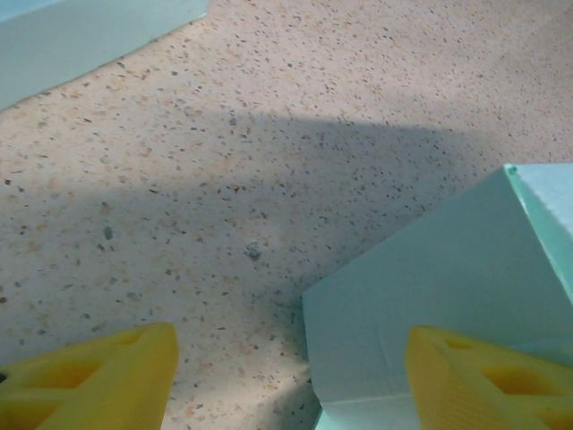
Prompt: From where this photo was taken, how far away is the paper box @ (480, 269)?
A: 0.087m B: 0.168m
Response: A

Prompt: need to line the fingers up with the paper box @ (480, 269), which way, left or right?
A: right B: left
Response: A

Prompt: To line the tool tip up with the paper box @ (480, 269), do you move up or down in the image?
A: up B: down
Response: A

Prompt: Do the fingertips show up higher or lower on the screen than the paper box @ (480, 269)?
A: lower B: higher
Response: A

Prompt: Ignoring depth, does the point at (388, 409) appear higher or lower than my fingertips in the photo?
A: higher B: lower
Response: B

